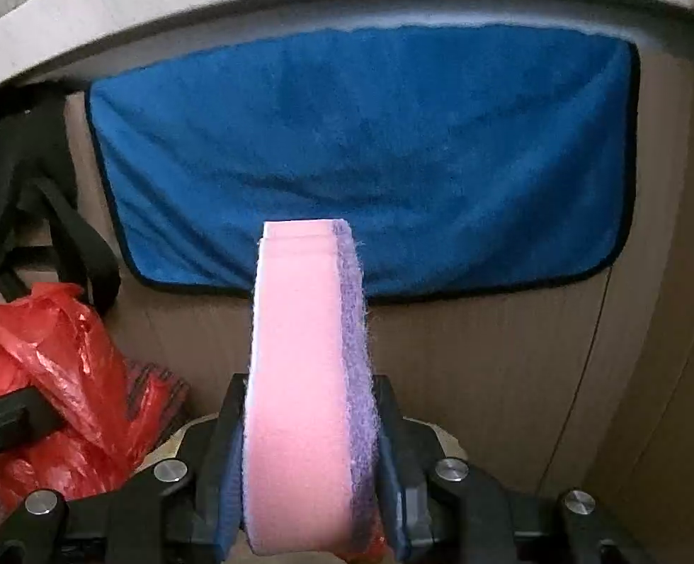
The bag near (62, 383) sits 123 mm from the camera.
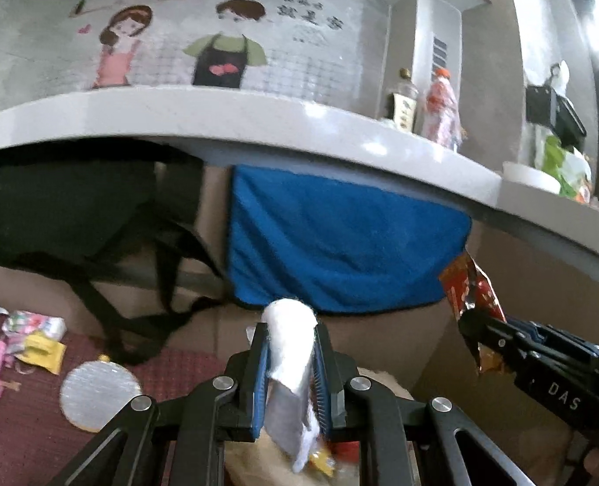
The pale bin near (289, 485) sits 175 mm from the camera.
